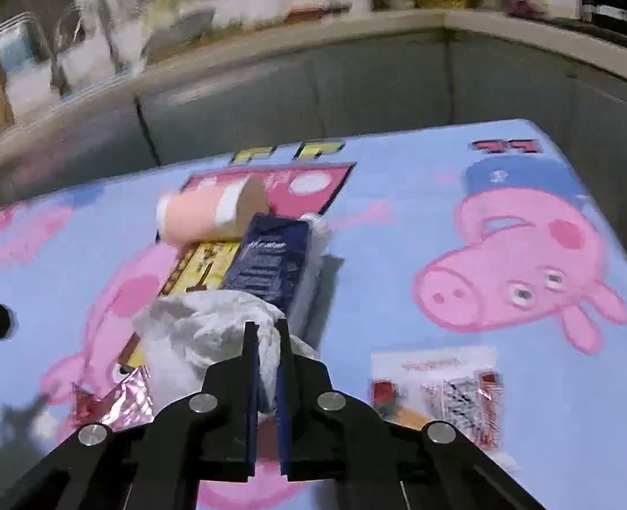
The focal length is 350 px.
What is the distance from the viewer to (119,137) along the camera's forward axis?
2.165 ft

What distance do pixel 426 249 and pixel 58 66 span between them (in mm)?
1184

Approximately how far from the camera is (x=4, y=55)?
0.76 m

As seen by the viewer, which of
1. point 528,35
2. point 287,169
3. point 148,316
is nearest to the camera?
point 148,316

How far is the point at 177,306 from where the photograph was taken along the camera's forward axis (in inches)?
5.74

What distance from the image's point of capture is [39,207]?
1.609ft

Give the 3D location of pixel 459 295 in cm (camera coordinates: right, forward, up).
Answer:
(9.8, 21.8, -2.6)

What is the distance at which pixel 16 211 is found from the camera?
20.58 inches

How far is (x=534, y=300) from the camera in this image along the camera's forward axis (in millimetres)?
201

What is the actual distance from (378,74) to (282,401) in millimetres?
828

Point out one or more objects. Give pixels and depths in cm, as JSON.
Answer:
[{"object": "crumpled white tissue", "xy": [203, 332], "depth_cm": 13.4}, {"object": "flat printed sachet", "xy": [438, 395], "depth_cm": 16.7}, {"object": "dark blue carton", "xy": [269, 260], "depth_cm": 19.9}]

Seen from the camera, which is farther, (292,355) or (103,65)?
(103,65)

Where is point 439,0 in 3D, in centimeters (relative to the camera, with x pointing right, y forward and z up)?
(41.2, 80.8, 74.9)

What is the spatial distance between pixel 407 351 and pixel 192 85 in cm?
68.5

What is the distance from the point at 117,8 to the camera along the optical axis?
37.17 inches

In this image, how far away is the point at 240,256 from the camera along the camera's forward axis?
0.21m

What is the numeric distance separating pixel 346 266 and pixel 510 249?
0.13 meters

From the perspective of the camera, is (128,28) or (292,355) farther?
(128,28)
